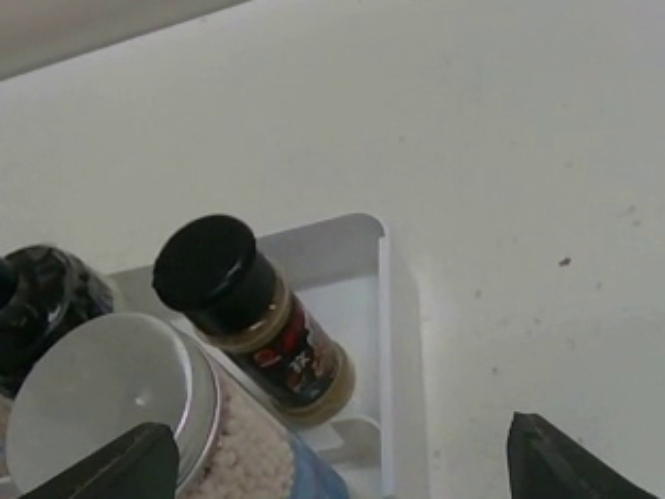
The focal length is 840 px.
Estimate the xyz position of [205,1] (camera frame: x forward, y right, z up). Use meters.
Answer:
(0.637, -0.092, 0.181)

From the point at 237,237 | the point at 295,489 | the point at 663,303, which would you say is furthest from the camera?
the point at 663,303

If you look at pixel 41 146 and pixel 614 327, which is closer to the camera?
pixel 614 327

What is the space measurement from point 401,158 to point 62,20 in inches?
13.53

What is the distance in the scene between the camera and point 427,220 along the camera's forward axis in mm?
414

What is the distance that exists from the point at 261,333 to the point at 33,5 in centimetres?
43.9

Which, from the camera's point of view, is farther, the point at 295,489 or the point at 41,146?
the point at 41,146

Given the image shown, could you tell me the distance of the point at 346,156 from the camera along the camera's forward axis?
18.15 inches

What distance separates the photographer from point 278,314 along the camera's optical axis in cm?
31.6

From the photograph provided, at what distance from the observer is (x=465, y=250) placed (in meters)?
0.394

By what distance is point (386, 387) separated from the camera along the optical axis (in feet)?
1.037

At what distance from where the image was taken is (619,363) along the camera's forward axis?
0.332 meters

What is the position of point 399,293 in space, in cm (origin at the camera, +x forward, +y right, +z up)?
(35.7, 2.9, -1.9)

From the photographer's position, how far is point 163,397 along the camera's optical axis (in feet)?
0.684

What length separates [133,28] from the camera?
66.3 centimetres

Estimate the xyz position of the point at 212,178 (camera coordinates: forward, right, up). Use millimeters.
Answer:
(493, -69, 40)

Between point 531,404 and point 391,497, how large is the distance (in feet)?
0.261

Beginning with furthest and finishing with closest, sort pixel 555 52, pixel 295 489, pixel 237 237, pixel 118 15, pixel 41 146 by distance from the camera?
pixel 118 15, pixel 41 146, pixel 555 52, pixel 237 237, pixel 295 489

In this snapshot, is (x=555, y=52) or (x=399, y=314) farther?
(x=555, y=52)

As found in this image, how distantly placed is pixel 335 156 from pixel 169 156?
0.375ft

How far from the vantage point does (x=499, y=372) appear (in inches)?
13.79

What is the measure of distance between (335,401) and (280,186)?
148 mm

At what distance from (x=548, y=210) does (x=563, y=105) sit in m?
0.065
